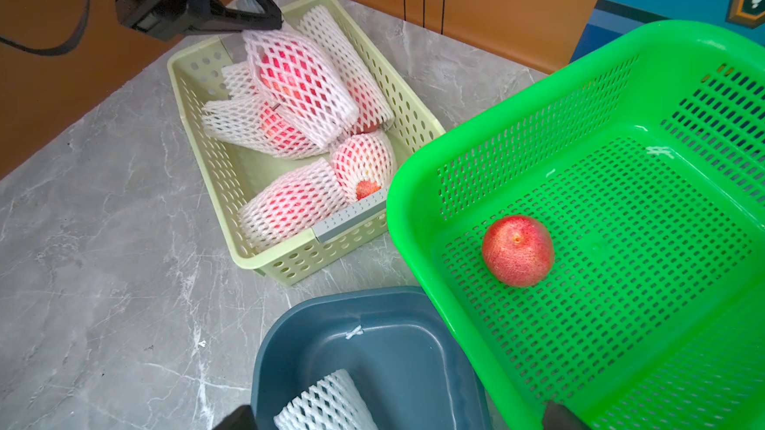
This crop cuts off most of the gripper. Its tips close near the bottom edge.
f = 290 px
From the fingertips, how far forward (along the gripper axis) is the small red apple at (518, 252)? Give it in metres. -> 0.172
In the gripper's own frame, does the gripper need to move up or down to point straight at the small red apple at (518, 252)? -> down
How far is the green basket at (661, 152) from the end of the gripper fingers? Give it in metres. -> 0.423
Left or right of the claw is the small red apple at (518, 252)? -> right
